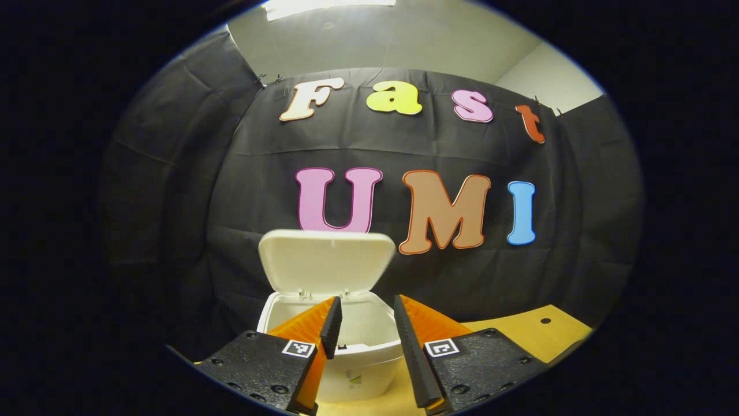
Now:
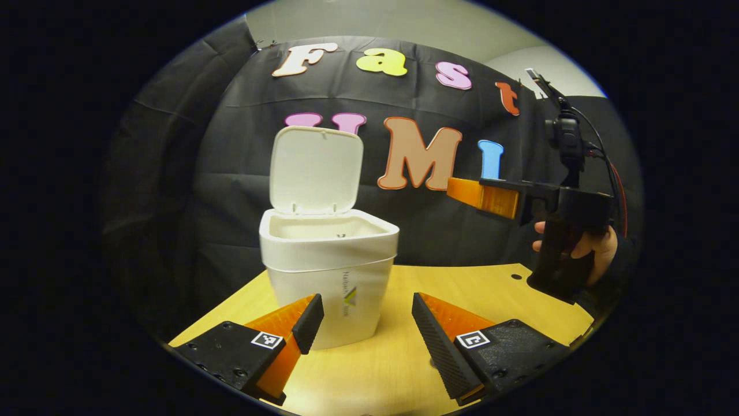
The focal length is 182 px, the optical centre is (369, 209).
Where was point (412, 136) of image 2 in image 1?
[435, 191]
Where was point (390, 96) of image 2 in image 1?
[407, 142]
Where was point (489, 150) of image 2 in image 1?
[520, 192]
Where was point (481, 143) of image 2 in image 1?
[511, 186]
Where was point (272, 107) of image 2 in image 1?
[282, 159]
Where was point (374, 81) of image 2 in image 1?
[387, 124]
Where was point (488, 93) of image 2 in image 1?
[510, 122]
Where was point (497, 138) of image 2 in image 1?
[527, 176]
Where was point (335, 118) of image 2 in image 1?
[348, 174]
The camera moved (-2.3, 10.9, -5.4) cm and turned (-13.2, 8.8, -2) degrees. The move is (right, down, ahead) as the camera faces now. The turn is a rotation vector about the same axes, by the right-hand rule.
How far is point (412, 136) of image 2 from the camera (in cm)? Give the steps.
Same point in image 1: (435, 191)
Lens distortion: too large to triangulate
Depth by eye ≈ 58.5 cm
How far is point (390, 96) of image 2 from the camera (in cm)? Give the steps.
Same point in image 1: (407, 142)
Lens distortion: too large to triangulate
Depth by eye ≈ 57.9 cm
